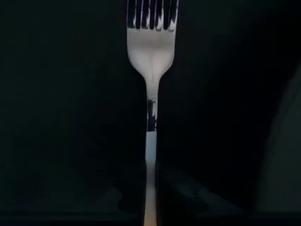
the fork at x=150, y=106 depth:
100 mm
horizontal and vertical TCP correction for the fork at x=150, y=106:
2 mm to the left / 31 mm up
